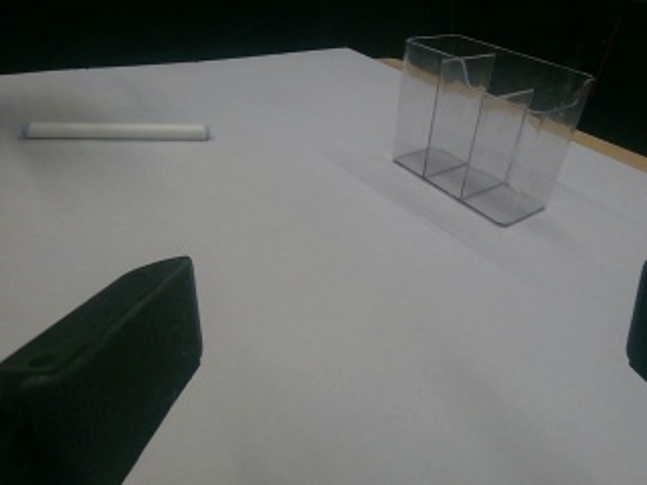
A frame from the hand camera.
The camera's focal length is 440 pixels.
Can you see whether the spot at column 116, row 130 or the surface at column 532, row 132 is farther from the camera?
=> The spot at column 116, row 130
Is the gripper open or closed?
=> The gripper is open.
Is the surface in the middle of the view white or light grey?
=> Yes, the surface is a pale white or light grey.
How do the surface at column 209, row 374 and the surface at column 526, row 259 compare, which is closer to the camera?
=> The surface at column 209, row 374
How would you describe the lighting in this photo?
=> Dim, with a dark background
